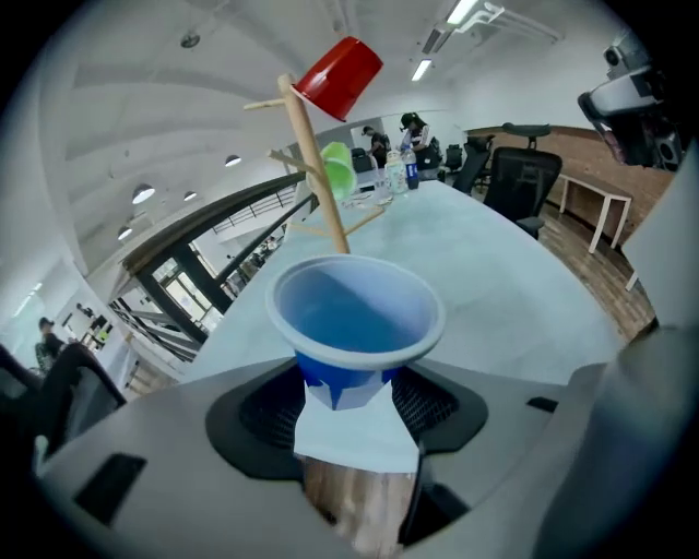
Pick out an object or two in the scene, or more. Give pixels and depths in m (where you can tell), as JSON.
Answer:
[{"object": "red cup", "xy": [340, 78]}, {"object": "blue cup", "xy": [355, 318], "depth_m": 0.113}, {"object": "mug tree", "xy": [318, 165], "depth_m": 0.182}]

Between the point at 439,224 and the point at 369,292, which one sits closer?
the point at 369,292

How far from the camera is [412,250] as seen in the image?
382mm

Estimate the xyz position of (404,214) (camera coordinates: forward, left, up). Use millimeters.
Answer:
(576, -207, 226)

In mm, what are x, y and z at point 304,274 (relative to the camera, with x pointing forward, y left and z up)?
(99, 27, 1)

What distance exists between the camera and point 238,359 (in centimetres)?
25.7

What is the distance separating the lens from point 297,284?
97mm

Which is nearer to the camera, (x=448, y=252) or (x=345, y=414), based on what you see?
(x=345, y=414)

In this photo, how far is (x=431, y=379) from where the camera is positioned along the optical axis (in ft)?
0.23

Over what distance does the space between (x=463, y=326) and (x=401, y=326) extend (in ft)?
0.56

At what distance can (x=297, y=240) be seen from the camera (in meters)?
0.64

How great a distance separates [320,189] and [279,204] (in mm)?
6788

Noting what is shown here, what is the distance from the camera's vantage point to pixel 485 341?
0.17 m

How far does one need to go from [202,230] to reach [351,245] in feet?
1.70

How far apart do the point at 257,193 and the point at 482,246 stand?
936mm

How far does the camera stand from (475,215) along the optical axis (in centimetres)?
44.7

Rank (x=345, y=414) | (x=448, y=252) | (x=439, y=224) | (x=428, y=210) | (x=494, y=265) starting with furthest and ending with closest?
(x=428, y=210) > (x=439, y=224) > (x=448, y=252) > (x=494, y=265) > (x=345, y=414)

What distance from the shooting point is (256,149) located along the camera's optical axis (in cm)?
426.6
